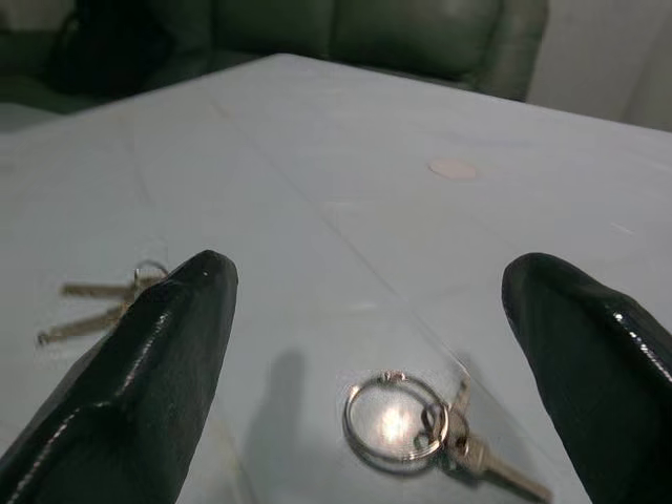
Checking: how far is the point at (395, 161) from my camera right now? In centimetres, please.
Approximately 43.2 cm.
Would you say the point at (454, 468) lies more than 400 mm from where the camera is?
Nope.
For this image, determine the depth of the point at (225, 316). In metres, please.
I'd estimate 0.095 m.
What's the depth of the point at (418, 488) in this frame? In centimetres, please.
Estimated at 15.2 cm.
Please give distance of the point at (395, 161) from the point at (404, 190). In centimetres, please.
Looks like 7.2 cm.
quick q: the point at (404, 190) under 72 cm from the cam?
Yep.
